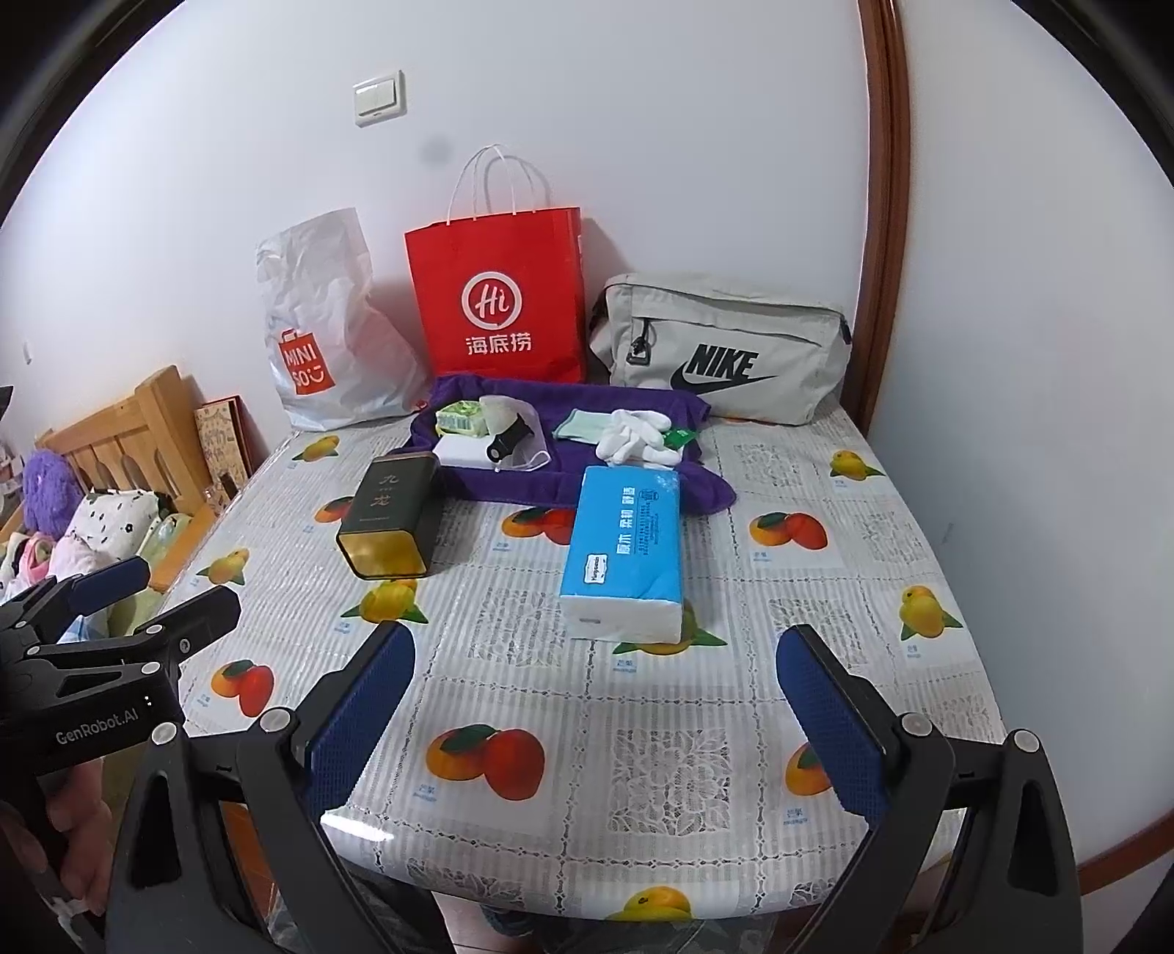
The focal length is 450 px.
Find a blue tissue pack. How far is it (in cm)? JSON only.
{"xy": [628, 552], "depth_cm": 33.4}
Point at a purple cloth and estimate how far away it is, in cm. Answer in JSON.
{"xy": [513, 481], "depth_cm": 46.0}
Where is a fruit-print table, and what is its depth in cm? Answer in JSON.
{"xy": [661, 742], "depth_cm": 27.5}
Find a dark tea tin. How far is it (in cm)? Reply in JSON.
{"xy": [392, 514], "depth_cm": 37.3}
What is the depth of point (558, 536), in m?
0.438
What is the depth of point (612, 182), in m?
0.559
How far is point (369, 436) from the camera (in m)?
0.606
